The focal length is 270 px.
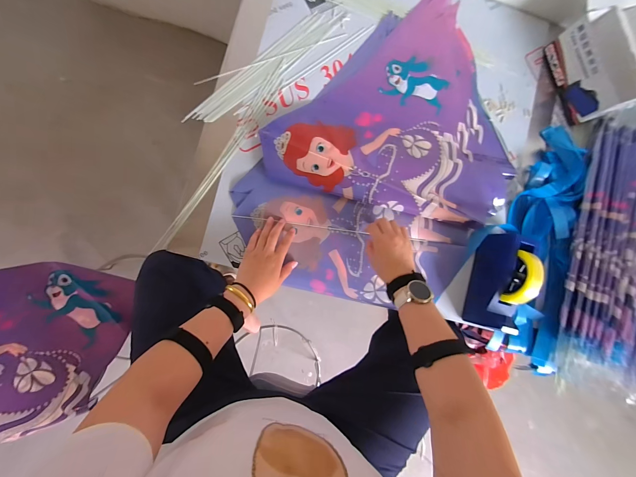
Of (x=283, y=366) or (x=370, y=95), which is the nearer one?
(x=370, y=95)

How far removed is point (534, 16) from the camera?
717 mm

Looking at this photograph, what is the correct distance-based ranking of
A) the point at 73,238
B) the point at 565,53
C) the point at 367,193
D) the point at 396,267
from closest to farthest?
1. the point at 396,267
2. the point at 367,193
3. the point at 565,53
4. the point at 73,238

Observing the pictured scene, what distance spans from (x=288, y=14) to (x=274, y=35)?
6.1cm

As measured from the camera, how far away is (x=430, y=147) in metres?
0.622

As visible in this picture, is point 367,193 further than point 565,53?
No

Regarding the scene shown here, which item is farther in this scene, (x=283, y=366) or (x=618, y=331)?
(x=283, y=366)

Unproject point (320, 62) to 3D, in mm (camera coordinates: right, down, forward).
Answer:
(5, -401, 619)

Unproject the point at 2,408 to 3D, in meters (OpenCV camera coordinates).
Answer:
(-0.597, 0.322, 0.513)

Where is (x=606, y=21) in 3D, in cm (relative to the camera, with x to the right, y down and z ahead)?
(67.0, -50.4, 63.0)

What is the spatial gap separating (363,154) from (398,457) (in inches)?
23.42

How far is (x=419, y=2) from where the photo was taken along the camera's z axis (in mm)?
659

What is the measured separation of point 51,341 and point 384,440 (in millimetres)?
676

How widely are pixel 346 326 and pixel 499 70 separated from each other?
87.2 centimetres

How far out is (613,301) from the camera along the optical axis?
0.600 metres

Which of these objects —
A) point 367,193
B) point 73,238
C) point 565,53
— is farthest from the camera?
point 73,238

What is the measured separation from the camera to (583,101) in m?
0.647

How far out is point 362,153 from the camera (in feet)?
1.926

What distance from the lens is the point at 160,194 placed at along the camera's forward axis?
101.5cm

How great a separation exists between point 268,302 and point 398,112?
2.471 ft

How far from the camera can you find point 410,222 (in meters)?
0.604

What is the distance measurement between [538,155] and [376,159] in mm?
438

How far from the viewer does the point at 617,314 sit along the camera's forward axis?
23.69 inches
